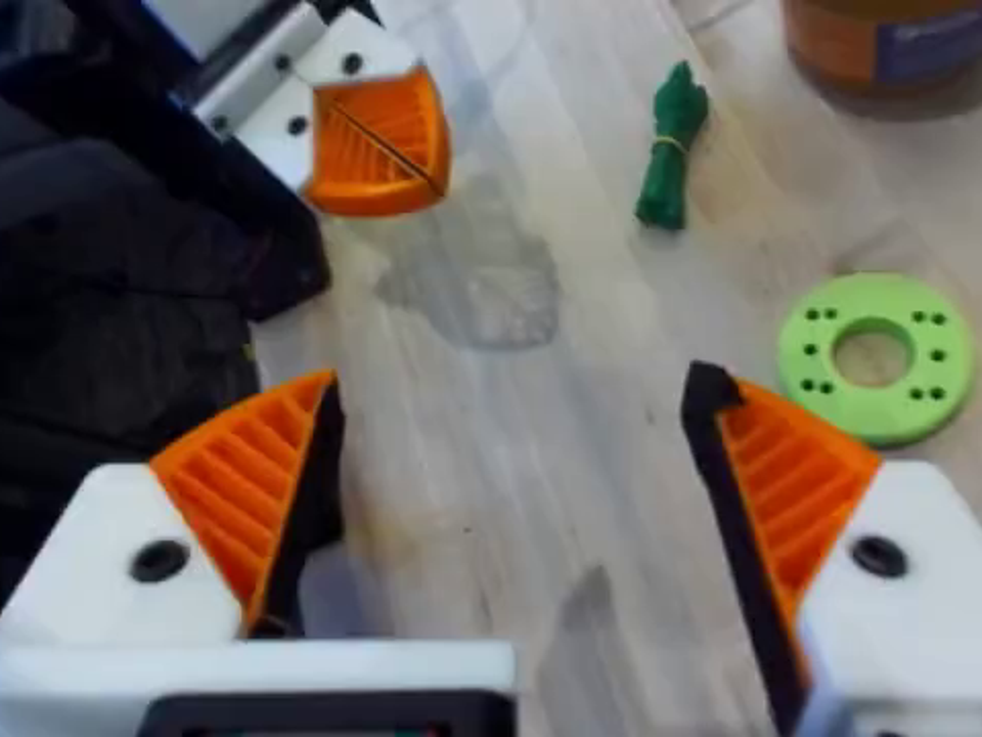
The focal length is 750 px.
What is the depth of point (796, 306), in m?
0.390
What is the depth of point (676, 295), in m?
0.436
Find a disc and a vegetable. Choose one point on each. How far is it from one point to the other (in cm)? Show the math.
Disc: pixel (872, 359), depth ≈ 38.3 cm
Vegetable: pixel (670, 150), depth ≈ 44.3 cm
Offset in the image plane ≈ 15.3 cm
Depth offset = 44.3 - 38.3 = 6.0 cm
Total distance = sqrt(offset in the image plane^2 + depth offset^2) = sqrt(15.3^2 + 6.0^2) = 16.4 cm
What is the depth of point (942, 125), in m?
0.414
